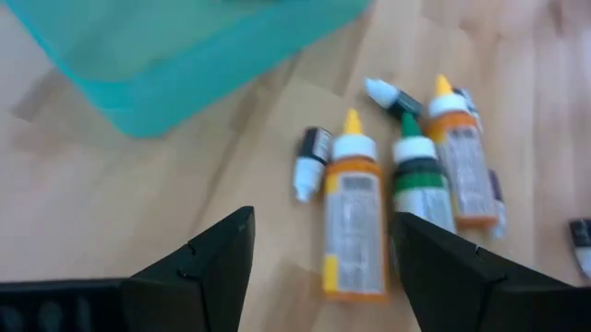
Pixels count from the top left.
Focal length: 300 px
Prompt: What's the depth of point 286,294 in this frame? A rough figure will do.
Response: 17 centimetres.

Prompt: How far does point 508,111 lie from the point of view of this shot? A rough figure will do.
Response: 27 centimetres.

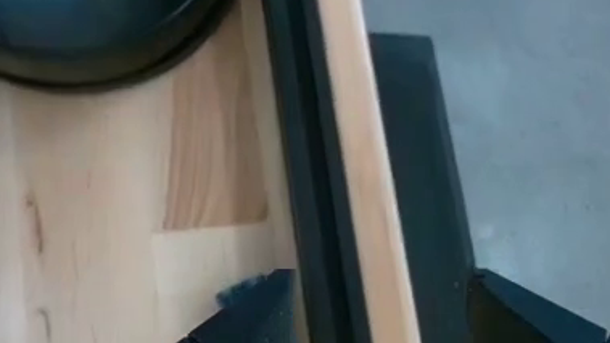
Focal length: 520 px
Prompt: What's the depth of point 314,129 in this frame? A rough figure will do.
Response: 20 centimetres.

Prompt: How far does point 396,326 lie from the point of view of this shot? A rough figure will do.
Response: 20 centimetres.

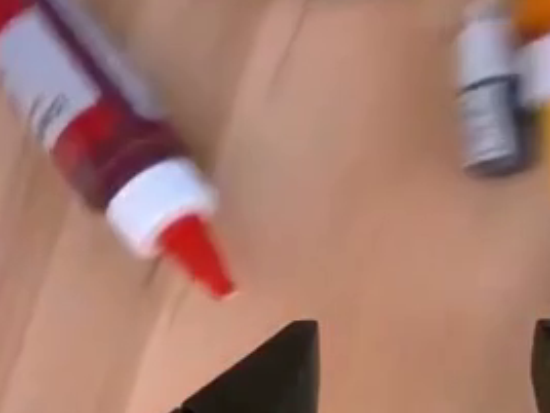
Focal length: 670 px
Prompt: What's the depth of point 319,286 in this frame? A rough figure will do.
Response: 20 centimetres.

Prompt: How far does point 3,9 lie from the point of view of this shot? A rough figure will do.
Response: 22 centimetres.

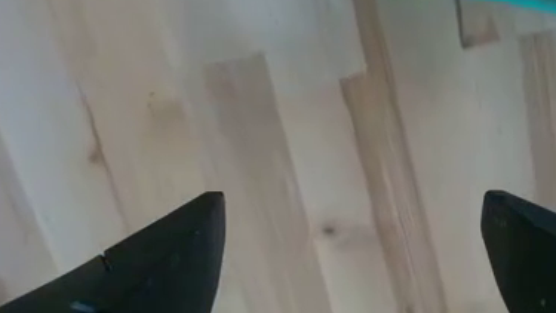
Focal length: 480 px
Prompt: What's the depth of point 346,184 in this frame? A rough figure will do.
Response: 23 centimetres.

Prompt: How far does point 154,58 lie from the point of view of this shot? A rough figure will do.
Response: 23 centimetres.

